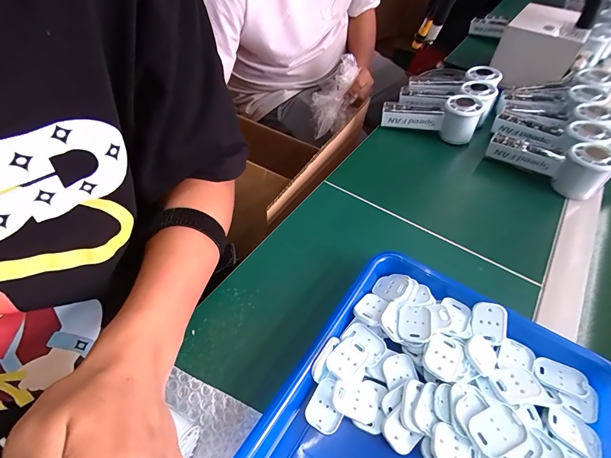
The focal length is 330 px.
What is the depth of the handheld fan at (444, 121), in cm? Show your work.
Opposite edges: (385, 103), (476, 127)
True size ≈ 15.9 cm
Size in the image = √((476 - 385)² + (127 - 103)²) = 94 px
Depth = focal length · true size / size in the image = 330 · 15.9 / 94 = 55.8 cm
